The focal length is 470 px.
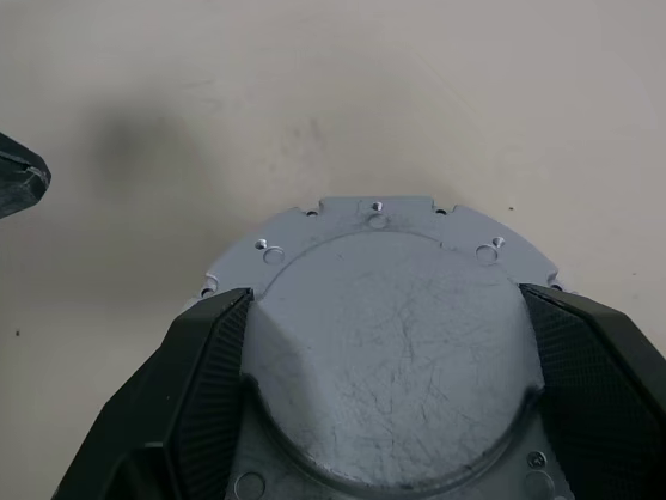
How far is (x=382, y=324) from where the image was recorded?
9.0 centimetres

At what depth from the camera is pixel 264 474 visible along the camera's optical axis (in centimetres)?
7.7

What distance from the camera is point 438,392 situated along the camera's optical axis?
82 mm

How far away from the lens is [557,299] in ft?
0.275

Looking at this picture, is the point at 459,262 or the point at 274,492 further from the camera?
the point at 459,262

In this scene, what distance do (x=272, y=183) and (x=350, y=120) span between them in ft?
0.120

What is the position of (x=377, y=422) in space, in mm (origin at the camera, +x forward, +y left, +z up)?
(79, -7, -29)

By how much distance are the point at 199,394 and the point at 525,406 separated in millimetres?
56

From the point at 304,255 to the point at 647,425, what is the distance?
0.064 metres

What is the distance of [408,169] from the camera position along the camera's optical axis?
15.5 cm

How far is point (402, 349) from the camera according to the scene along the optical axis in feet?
0.284

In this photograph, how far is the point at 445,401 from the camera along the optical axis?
8.1cm

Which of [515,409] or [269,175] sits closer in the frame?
[515,409]

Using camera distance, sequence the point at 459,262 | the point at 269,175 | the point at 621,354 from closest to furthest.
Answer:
1. the point at 621,354
2. the point at 459,262
3. the point at 269,175

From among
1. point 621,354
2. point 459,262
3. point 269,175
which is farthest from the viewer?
point 269,175

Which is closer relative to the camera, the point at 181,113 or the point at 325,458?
the point at 325,458

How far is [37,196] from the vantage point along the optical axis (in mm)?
97

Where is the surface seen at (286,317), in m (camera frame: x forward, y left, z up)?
(0.091, 0.009, -0.013)

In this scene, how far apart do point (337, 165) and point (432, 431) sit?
0.099m

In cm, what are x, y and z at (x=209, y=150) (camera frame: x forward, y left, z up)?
(16.0, 4.2, 3.4)

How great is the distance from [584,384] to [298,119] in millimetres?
125

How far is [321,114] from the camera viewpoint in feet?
0.546

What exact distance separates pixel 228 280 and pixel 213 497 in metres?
0.043
